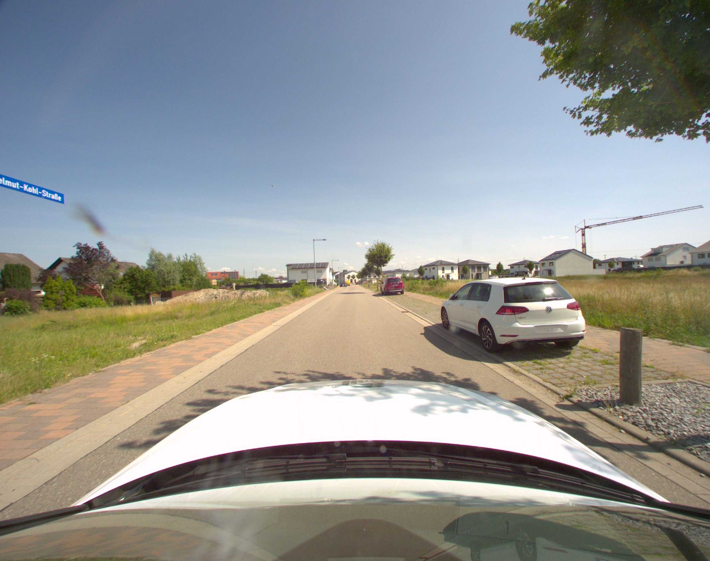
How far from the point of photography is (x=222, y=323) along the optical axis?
31.7ft

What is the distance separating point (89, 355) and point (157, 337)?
3.88ft

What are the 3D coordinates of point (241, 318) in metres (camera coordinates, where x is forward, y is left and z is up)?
(10.99, 4.89, -1.61)

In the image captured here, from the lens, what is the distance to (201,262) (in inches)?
2473

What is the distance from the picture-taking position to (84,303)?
30752 mm

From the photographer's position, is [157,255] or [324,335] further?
[157,255]

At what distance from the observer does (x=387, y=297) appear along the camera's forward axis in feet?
71.6

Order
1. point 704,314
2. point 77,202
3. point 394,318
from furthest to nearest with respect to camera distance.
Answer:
point 394,318 > point 704,314 > point 77,202

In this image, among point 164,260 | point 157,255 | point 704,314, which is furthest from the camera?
point 157,255

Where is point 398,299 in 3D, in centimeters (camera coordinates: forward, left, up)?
(1925, -282, -148)

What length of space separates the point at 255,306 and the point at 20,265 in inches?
1886

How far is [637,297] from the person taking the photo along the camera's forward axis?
746 centimetres

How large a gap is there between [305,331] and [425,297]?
42.3 feet

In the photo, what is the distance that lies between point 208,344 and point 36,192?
13.3ft

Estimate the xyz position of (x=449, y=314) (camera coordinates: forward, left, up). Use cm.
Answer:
(771, -259, -101)

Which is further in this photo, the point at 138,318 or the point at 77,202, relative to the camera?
the point at 138,318

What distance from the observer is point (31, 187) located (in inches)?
145

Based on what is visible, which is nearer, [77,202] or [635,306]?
[77,202]

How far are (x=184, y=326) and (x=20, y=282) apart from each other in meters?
51.2

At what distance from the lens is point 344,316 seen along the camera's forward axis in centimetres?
1149

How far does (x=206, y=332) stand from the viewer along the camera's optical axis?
26.9ft

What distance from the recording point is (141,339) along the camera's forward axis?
7.37m

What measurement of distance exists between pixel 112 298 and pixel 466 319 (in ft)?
157
